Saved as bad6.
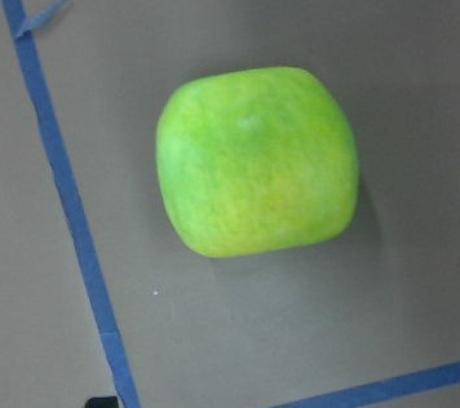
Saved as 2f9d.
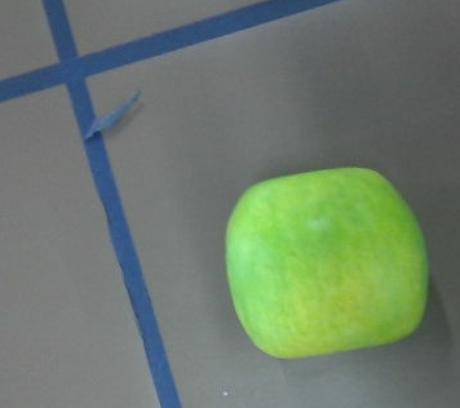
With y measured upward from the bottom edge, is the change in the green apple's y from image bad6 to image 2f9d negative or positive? negative
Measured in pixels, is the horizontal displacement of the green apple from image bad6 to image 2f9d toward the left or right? right
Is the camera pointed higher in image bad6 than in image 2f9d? no
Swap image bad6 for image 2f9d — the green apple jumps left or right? right
